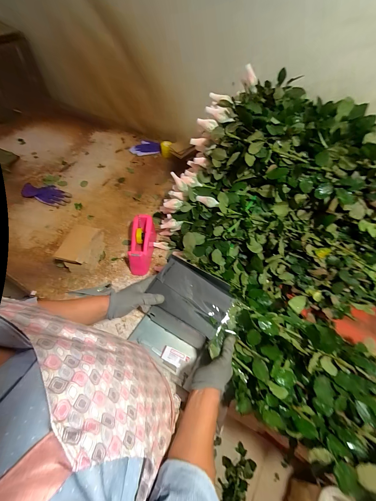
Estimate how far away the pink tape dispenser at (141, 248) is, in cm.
79.1
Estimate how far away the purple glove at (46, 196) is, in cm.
95.6
